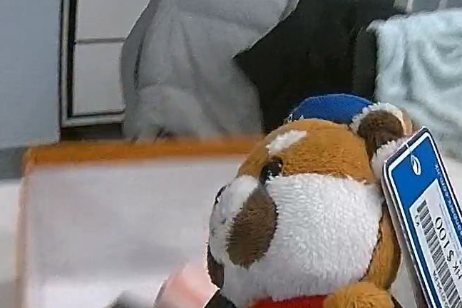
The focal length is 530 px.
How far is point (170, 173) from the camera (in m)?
0.393
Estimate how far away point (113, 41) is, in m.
1.791
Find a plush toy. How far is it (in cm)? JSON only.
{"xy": [304, 252], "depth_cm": 11.6}
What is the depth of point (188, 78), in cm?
92.8
